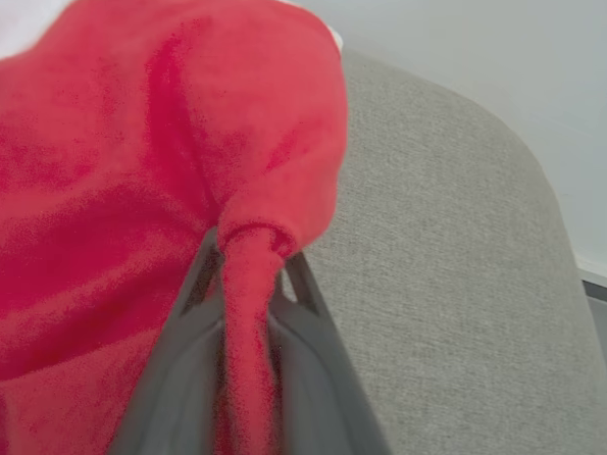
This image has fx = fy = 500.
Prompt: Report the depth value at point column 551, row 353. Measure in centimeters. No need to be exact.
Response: 22 cm

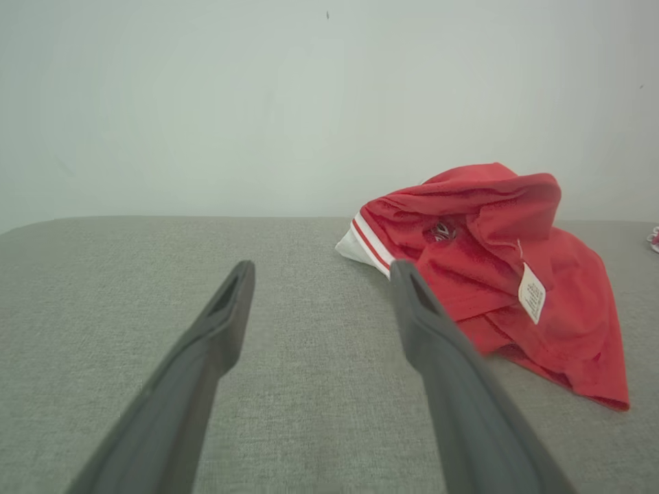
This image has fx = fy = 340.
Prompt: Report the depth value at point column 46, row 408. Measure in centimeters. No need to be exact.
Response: 18 cm

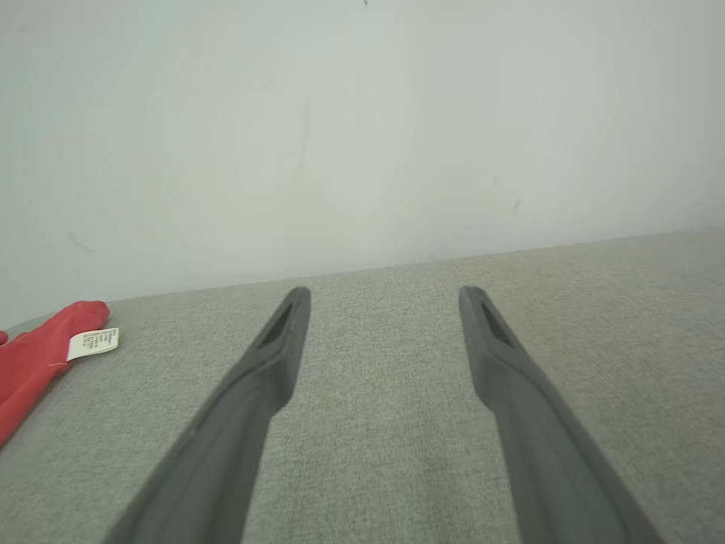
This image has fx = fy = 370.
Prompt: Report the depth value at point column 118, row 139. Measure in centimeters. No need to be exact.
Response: 44 cm

